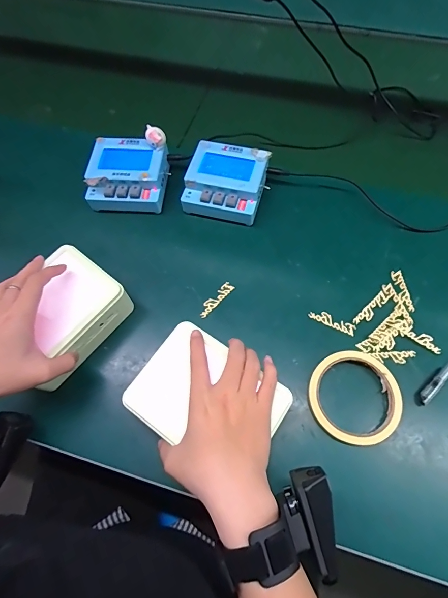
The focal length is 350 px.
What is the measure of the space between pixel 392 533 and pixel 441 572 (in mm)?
47

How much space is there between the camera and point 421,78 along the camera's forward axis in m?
0.678

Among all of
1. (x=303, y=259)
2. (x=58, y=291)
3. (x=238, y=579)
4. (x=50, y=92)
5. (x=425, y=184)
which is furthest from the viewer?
(x=50, y=92)

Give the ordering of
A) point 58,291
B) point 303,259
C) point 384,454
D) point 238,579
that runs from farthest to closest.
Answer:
point 303,259, point 58,291, point 384,454, point 238,579

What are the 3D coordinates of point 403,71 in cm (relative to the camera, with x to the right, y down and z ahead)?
(36.3, -46.0, 68.6)

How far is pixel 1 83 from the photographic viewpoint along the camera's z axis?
0.742 meters

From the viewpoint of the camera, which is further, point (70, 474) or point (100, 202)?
point (70, 474)

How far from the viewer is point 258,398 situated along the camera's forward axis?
0.328 meters

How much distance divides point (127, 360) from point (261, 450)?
19.8 cm

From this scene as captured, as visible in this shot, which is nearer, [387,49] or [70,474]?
[70,474]

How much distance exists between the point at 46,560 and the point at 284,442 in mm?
227

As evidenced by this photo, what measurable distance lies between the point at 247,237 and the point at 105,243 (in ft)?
0.647

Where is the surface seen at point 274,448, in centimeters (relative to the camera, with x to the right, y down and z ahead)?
(5.2, 15.4, 37.2)

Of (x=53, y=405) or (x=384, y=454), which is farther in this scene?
(x=53, y=405)

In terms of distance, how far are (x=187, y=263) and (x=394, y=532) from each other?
0.365 m

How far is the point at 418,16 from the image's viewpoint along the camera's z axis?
0.692m

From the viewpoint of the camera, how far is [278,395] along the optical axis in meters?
0.344

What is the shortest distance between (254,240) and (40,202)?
333mm

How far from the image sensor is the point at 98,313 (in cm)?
38.8

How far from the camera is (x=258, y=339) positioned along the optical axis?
423 mm

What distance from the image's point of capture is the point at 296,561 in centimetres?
25.8

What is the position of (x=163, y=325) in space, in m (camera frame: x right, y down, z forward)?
(-0.074, 0.032, 0.441)

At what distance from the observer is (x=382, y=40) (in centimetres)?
67.9
